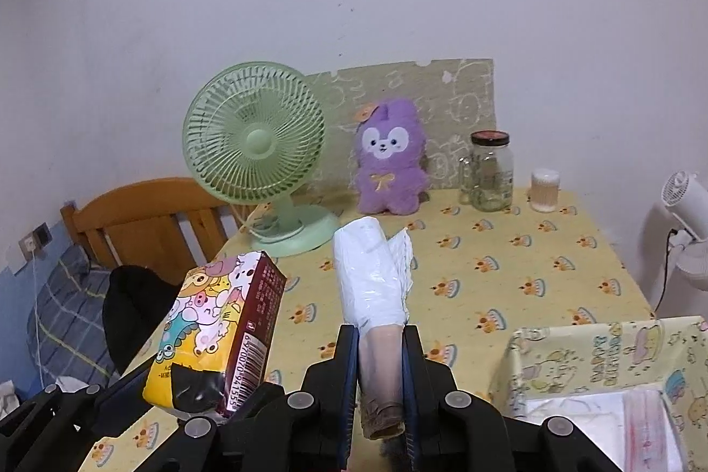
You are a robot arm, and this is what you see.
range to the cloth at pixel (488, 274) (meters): 0.448
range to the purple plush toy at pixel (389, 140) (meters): 0.597
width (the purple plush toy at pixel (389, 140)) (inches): 4.8
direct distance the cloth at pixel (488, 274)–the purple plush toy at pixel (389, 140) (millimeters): 312
